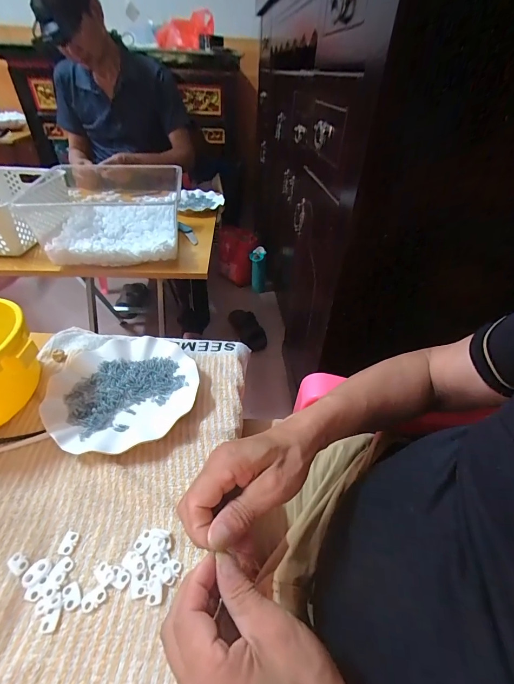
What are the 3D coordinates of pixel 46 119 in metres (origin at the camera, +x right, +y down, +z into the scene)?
(-0.904, -0.959, 1.369)

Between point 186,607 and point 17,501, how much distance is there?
0.231 m

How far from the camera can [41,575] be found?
0.272 m

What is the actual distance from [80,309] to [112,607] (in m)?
1.554

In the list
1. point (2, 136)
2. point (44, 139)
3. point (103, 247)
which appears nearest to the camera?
point (103, 247)

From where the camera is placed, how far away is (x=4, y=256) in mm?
698

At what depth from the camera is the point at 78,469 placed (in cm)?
34.5

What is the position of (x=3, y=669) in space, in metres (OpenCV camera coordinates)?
(-0.185, 0.239, 0.232)

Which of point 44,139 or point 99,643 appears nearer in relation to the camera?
point 99,643

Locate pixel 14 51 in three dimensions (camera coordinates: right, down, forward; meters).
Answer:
(-0.853, -1.027, 1.122)

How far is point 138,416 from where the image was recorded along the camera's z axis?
399mm

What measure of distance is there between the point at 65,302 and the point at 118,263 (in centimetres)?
104.2

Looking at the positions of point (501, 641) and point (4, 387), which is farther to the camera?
point (4, 387)

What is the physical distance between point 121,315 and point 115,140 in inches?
25.05

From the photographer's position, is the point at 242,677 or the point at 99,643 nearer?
the point at 242,677

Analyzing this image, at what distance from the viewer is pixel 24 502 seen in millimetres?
319

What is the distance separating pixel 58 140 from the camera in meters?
1.431

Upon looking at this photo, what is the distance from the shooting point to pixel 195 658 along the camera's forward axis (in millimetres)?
177

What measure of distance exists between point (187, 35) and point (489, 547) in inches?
76.64

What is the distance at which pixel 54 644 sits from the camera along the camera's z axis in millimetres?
243

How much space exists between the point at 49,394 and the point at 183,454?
7.32 inches

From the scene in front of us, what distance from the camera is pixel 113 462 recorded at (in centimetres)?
34.6

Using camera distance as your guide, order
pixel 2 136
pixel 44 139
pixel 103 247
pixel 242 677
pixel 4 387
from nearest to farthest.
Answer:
1. pixel 242 677
2. pixel 4 387
3. pixel 103 247
4. pixel 44 139
5. pixel 2 136
